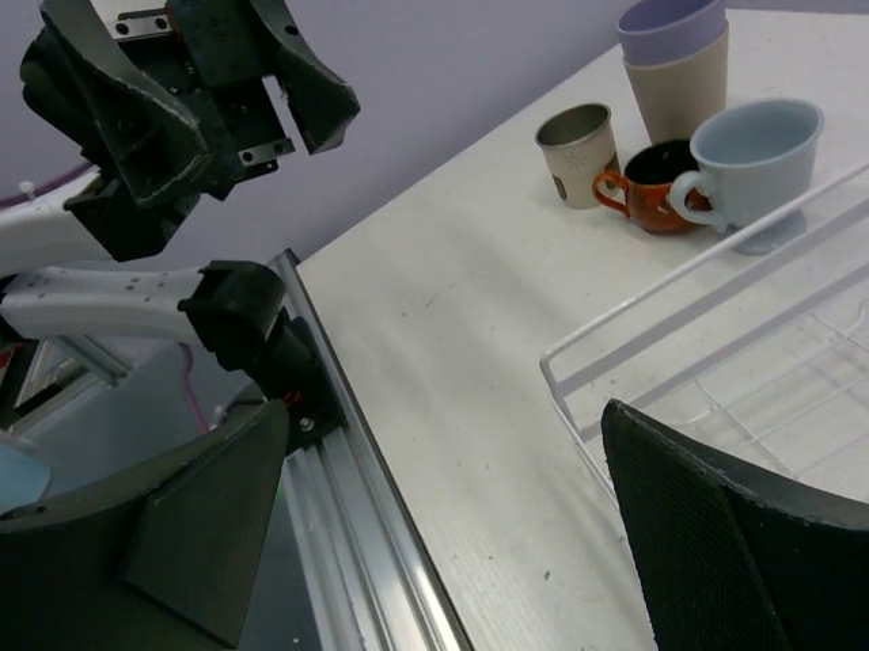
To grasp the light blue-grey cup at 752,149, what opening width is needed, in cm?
around 8.7 cm

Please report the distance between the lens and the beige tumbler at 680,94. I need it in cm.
around 46.3 cm

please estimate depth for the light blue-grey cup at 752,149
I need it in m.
around 0.422 m

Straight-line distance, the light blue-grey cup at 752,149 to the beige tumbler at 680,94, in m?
around 0.085 m

